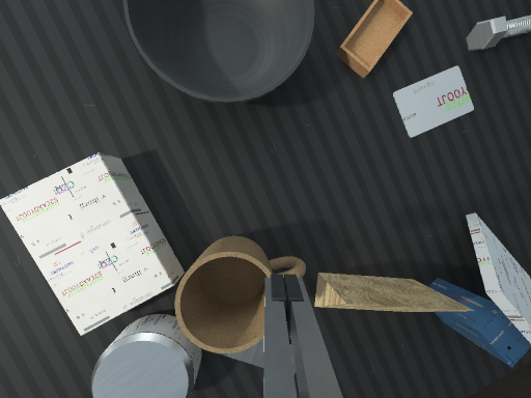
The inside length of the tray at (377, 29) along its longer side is 7.2 centimetres.
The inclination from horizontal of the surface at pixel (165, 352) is 1°.
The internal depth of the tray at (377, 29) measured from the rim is 0.8 centimetres.
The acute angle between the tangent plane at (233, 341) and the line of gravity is 1°.
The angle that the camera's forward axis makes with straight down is 5°.
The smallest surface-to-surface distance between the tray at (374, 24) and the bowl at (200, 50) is 4.7 centimetres.
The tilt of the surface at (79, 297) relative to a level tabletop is 0°.
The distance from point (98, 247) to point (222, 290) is 11.6 centimetres.
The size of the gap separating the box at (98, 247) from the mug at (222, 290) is 1.2 centimetres.
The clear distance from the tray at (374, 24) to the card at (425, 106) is 3.6 centimetres.
